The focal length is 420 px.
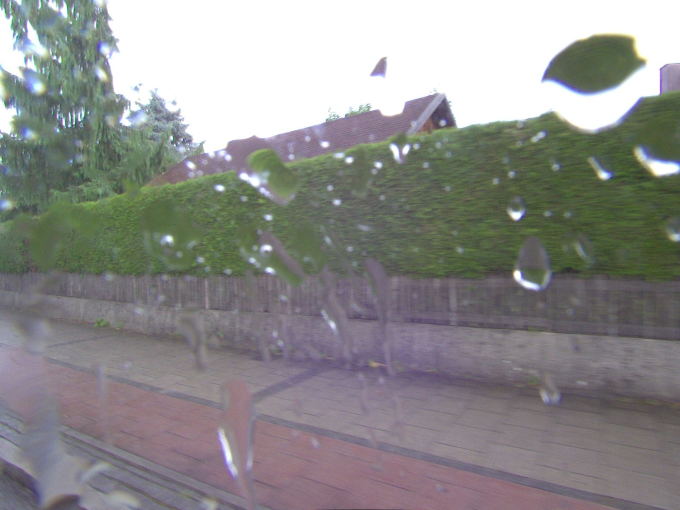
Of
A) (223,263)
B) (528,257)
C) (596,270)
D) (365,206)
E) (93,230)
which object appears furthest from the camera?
(93,230)

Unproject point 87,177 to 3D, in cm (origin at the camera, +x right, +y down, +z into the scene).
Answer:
(-771, -227, 1323)

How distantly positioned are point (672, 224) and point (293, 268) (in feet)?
14.1

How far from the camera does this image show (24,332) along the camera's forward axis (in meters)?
8.23

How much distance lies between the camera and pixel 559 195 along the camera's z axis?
3892 mm

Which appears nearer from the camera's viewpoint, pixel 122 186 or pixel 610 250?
pixel 610 250

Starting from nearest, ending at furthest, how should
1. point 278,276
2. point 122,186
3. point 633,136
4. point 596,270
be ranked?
point 633,136
point 596,270
point 278,276
point 122,186

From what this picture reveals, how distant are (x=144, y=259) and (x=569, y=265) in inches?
281

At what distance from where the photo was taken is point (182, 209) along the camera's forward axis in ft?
23.7

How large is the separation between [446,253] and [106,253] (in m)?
7.36

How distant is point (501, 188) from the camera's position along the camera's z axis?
4203mm

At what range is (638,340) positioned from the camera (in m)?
3.62

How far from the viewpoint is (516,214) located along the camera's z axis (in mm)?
4133

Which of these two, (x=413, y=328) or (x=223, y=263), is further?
(x=223, y=263)

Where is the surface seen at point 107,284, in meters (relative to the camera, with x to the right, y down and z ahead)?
(-4.92, 0.60, 9.09)

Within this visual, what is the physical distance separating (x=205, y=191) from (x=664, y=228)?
20.4ft

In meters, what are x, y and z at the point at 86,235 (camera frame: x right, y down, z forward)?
(-5.51, -0.41, 9.39)

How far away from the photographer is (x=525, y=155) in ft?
13.4

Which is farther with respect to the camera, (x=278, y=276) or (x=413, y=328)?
(x=278, y=276)

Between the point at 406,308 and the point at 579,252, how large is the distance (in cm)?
198

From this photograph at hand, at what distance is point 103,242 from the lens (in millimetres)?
8922

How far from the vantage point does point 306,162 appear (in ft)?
19.5

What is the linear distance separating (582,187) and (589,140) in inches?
16.9
